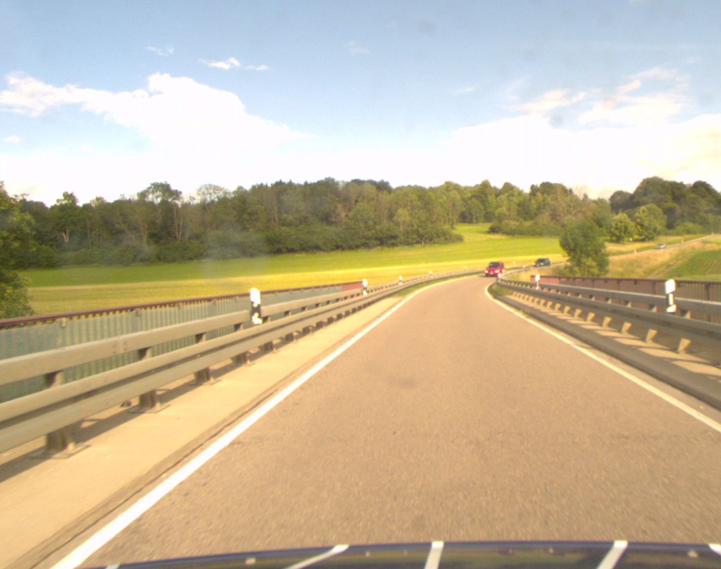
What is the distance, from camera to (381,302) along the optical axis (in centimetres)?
2615

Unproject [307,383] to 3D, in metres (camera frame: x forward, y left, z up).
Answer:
(8.28, 0.68, -1.46)

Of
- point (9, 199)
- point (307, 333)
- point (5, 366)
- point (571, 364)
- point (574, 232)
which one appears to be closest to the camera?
point (5, 366)

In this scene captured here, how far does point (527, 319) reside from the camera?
17.1m

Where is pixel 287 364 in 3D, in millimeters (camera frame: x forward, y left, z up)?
(9390, 1094, -1337)

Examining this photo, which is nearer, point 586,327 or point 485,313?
point 586,327

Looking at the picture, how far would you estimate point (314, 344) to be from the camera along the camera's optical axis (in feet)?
39.2

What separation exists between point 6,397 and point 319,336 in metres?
9.13

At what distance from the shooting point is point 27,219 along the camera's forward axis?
3171 centimetres

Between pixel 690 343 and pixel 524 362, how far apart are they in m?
2.83

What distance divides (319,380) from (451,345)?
3991 millimetres

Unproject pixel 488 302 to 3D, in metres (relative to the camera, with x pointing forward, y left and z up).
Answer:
(26.42, -6.66, -0.94)

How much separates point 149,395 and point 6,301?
27.7 metres

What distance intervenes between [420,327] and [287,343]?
17.6 ft

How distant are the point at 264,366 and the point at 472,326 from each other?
26.2 ft

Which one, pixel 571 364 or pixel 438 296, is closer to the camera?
pixel 571 364

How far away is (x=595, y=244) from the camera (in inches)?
2151

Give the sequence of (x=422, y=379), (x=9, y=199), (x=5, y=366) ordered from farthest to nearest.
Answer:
(x=9, y=199), (x=422, y=379), (x=5, y=366)

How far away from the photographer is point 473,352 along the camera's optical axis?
1043 centimetres

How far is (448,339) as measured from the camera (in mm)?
12484

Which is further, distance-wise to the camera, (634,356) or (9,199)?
(9,199)

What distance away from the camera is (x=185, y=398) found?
7.19 m

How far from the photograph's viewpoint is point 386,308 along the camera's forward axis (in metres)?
22.3
